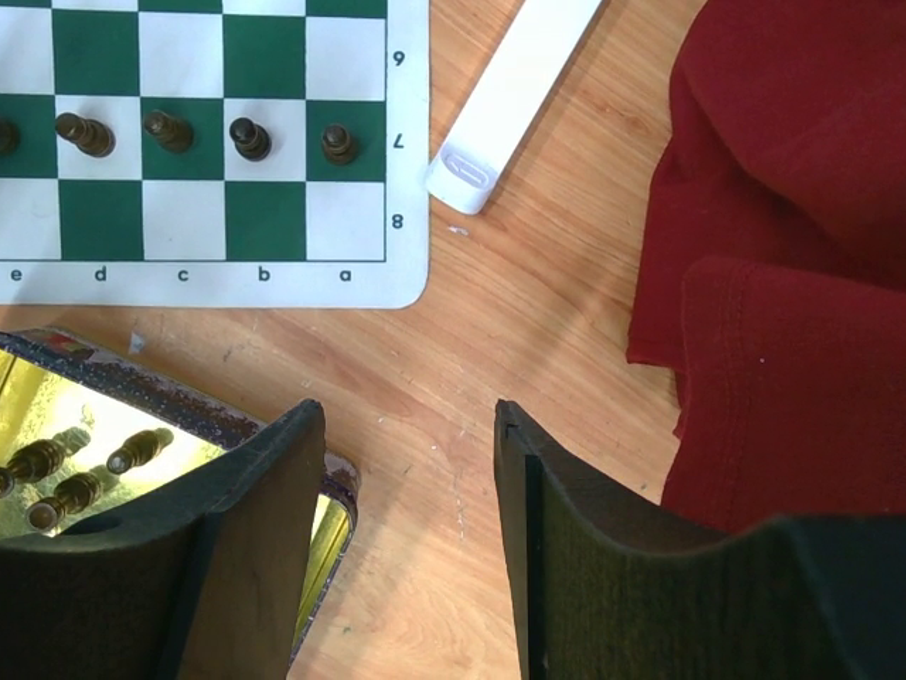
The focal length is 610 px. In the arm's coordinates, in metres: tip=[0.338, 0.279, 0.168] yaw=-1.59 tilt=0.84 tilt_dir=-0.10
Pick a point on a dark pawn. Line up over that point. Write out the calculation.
Dark pawn: at (248, 133)
Where the gripper would land: (395, 367)
Gap right in the image ≈ -0.062 m
Gap up in the image ≈ 0.101 m
Image right, in the arm's axes = (cos(yaw), sin(yaw)) = (cos(-1.59), sin(-1.59)) = (-0.019, -1.000)
Image up, in the arm's axes = (-sin(yaw), cos(yaw)) = (1.000, -0.019)
Move = gap right × image right + gap up × image up = -0.062 × (-0.019, -1.000) + 0.101 × (1.000, -0.019) = (0.102, 0.060) m
Goal = tip + move = (0.338, 0.279) + (0.102, 0.060) = (0.440, 0.339) m
Distance to move = √(0.102² + 0.060²) = 0.118 m
Lined up before moving (within 0.02 m)? 0.118 ≥ 0.02, so no
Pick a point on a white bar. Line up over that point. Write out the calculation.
White bar: at (465, 177)
Where the gripper would land: (395, 367)
Gap right in the image ≈ 0.028 m
Gap up in the image ≈ 0.084 m
Image right, in the arm's axes = (cos(yaw), sin(yaw)) = (cos(-1.59), sin(-1.59)) = (-0.019, -1.000)
Image up, in the arm's axes = (-sin(yaw), cos(yaw)) = (1.000, -0.019)
Move = gap right × image right + gap up × image up = 0.028 × (-0.019, -1.000) + 0.084 × (1.000, -0.019) = (0.083, -0.030) m
Goal = tip + move = (0.338, 0.279) + (0.083, -0.030) = (0.421, 0.249) m
Distance to move = √(0.083² + (-0.030)²) = 0.088 m
Lined up before moving (within 0.02 m)? 0.088 ≥ 0.02, so no
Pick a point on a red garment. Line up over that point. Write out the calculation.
Red garment: at (844, 336)
Where the gripper would land: (395, 367)
Gap right in the image ≈ 0.097 m
Gap up in the image ≈ 0.021 m
Image right, in the arm's axes = (cos(yaw), sin(yaw)) = (cos(-1.59), sin(-1.59)) = (-0.019, -1.000)
Image up, in the arm's axes = (-sin(yaw), cos(yaw)) = (1.000, -0.019)
Move = gap right × image right + gap up × image up = 0.097 × (-0.019, -1.000) + 0.021 × (1.000, -0.019) = (0.019, -0.097) m
Goal = tip + move = (0.338, 0.279) + (0.019, -0.097) = (0.357, 0.182) m
Distance to move = √(0.019² + (-0.097)²) = 0.099 m
Lined up before moving (within 0.02 m)? 0.099 ≥ 0.02, so no
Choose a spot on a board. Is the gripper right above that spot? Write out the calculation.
Board: at (201, 227)
Where the gripper would land: (395, 367)
Gap right in the image ≈ -0.089 m
Gap up in the image ≈ 0.065 m
Image right, in the arm's axes = (cos(yaw), sin(yaw)) = (cos(-1.59), sin(-1.59)) = (-0.019, -1.000)
Image up, in the arm's axes = (-sin(yaw), cos(yaw)) = (1.000, -0.019)
Move = gap right × image right + gap up × image up = -0.089 × (-0.019, -1.000) + 0.065 × (1.000, -0.019) = (0.067, 0.088) m
Goal = tip + move = (0.338, 0.279) + (0.067, 0.088) = (0.405, 0.367) m
Distance to move = √(0.067² + 0.088²) = 0.111 m
Lined up (within 0.02 m)? 0.111 ≥ 0.02, so no
